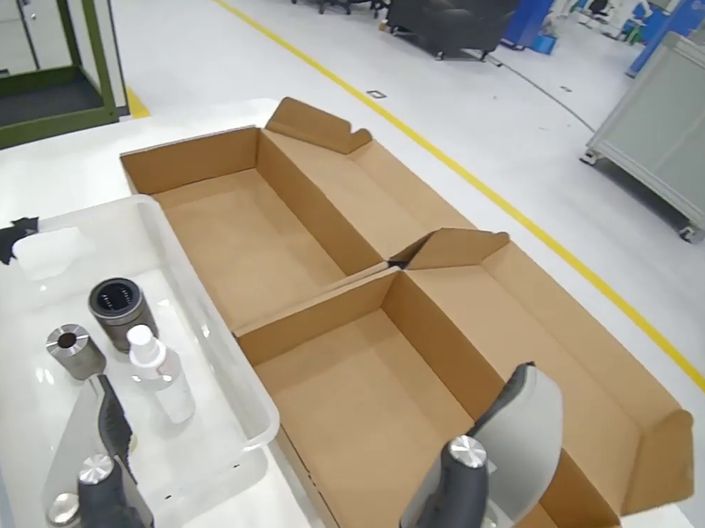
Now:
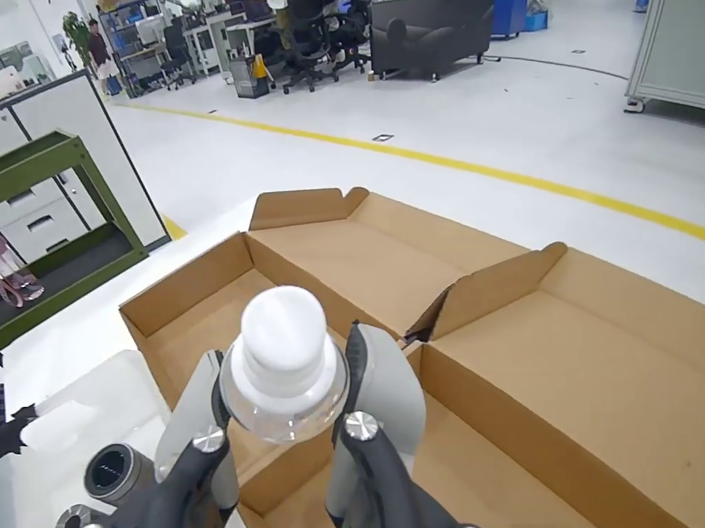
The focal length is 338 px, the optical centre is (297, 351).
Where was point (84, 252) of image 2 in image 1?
[37, 91]
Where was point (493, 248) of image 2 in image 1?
[460, 222]
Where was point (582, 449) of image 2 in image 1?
[487, 363]
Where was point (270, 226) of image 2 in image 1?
[284, 132]
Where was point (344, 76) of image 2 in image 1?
[356, 12]
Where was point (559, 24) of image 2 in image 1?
[560, 55]
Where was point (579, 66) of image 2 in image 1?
[561, 102]
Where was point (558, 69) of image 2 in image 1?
[544, 98]
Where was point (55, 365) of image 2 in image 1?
[22, 197]
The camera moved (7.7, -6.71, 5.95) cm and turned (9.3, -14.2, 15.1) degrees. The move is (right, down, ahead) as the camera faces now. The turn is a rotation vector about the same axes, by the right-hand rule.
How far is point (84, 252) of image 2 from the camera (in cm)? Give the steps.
Same point in image 1: (37, 91)
Lens distortion: too large to triangulate
Depth by eye ≈ 115.8 cm
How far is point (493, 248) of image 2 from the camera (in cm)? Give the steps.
Same point in image 1: (460, 222)
Lens distortion: too large to triangulate
Depth by eye ≈ 44.7 cm
